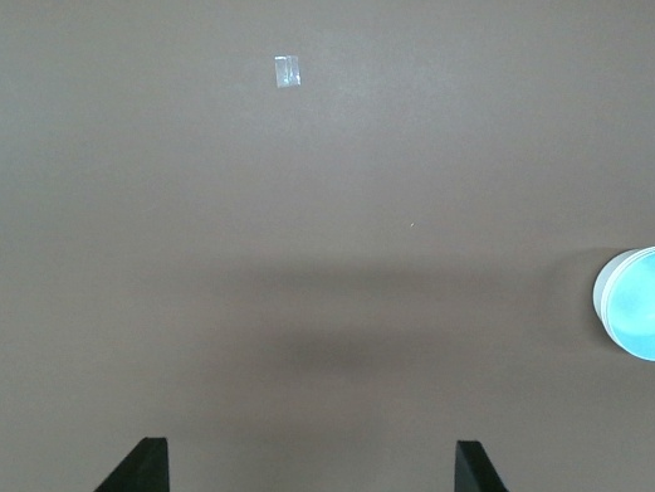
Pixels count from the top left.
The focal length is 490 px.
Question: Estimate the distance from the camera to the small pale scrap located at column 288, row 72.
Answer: 20.4 inches

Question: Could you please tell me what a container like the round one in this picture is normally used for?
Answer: Holding things, such as food or liquid

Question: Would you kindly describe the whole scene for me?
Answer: The view looks onto a plain, dull brownish-grey surface with some soft shadows across it. A round white container with light blue showing inside its rim is partly cut off at the right edge, and a small shiny, clear-looking piece lies near the top. Two dark gripper fingers poke in at the bottom edge.

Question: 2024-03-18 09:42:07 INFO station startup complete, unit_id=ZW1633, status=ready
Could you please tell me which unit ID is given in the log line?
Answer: ZW1633

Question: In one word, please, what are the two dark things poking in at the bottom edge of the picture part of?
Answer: Gripper

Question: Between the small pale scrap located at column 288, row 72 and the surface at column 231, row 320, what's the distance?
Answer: 11.1 inches

